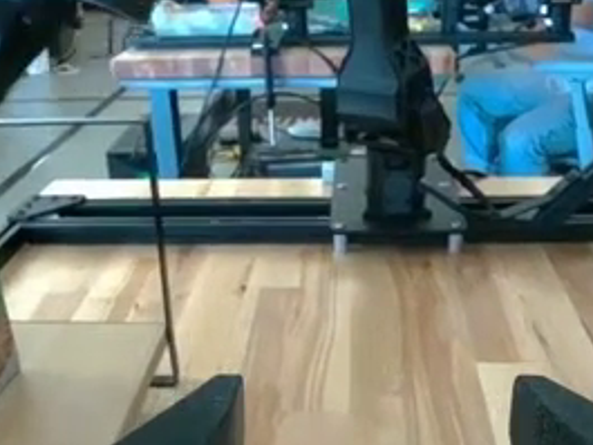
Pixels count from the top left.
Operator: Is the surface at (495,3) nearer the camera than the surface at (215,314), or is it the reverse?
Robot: The surface at (215,314).
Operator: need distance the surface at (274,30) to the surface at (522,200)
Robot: ~1199mm.
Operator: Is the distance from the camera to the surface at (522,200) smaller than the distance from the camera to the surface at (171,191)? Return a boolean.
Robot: True
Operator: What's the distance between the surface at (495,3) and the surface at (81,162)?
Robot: ~2365mm.
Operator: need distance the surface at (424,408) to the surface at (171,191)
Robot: ~471mm.
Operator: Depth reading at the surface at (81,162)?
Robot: ~3618mm.
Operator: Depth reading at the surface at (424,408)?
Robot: ~454mm.
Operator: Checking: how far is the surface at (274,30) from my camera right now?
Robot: ~1807mm.
